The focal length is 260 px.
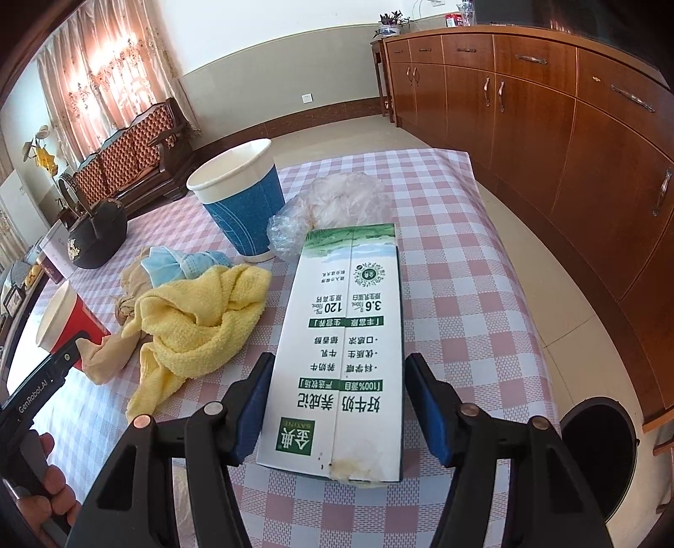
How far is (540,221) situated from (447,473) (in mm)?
981

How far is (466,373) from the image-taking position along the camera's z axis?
0.118 m

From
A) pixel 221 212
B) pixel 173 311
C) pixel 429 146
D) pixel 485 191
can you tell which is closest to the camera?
pixel 173 311

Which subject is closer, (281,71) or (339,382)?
(339,382)

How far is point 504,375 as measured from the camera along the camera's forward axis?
11.1cm

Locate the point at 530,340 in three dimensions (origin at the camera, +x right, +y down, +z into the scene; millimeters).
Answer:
(114, 30, 122)

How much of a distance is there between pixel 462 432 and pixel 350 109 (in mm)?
2625

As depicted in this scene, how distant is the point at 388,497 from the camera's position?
88 mm

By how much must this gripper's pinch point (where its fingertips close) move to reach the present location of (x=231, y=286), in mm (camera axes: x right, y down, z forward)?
(-68, -39, 20)

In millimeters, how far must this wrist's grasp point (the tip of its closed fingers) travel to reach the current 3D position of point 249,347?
65

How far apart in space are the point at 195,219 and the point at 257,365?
0.292 meters

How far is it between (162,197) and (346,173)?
2.283m

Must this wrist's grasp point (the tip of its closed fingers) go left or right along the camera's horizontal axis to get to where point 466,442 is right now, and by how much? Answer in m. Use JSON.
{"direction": "right", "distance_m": 0.036}

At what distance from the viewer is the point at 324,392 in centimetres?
9.0

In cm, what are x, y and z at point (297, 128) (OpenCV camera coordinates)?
(-40.3, -153.9, 209.3)

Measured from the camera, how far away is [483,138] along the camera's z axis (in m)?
0.849

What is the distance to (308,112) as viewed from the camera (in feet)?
6.523

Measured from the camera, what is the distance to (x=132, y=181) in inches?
61.37

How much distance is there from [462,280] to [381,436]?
118mm

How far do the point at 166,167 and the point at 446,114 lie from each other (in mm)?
1919

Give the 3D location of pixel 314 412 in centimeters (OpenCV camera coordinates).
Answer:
(-0.9, 4.4, 8.6)

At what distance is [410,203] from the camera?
0.719ft

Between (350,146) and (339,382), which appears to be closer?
(339,382)

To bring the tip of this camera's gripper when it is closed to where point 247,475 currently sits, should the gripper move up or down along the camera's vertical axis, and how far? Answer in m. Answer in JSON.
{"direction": "down", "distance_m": 0.061}

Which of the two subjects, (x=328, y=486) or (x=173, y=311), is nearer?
(x=328, y=486)

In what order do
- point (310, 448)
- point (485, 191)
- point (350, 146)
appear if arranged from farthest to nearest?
point (350, 146) > point (485, 191) > point (310, 448)

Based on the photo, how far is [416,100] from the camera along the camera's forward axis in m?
1.251
